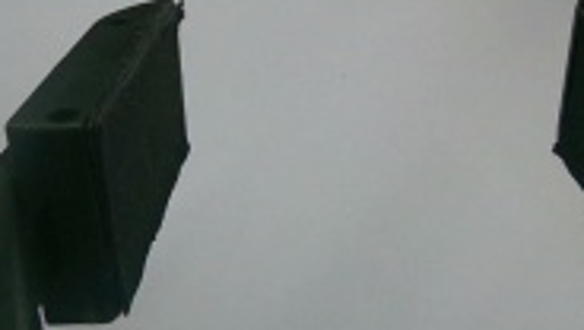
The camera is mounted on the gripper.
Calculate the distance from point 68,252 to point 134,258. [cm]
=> 0.9 cm.
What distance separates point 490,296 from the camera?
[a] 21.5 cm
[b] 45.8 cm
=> [a]
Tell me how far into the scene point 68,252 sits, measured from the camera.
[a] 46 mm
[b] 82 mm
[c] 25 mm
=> [b]
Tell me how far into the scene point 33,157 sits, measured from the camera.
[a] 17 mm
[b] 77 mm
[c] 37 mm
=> [b]
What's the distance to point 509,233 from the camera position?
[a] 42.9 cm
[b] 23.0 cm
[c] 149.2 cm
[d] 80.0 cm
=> [b]
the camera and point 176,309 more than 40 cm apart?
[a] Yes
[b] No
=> [b]
